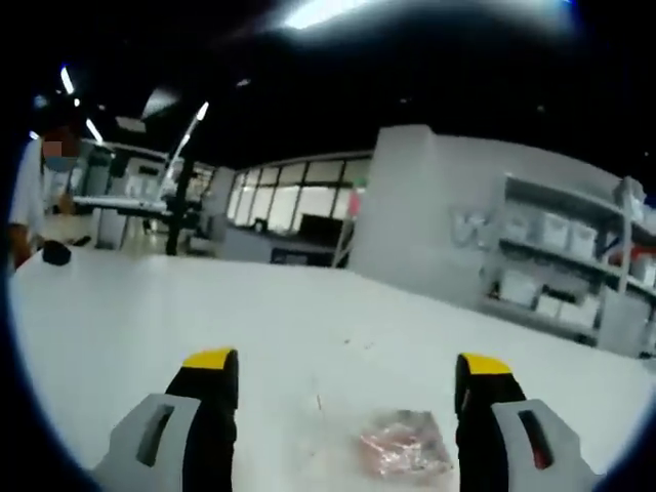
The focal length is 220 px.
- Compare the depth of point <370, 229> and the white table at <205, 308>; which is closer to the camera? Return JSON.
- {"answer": "white table at <205, 308>"}
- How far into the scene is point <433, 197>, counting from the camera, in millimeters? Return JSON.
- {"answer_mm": 2353}
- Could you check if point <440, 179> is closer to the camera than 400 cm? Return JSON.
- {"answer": true}
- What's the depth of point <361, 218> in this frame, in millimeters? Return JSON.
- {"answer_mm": 2765}
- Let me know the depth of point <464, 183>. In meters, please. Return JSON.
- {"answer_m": 2.161}
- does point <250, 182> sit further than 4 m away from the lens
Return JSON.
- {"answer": true}
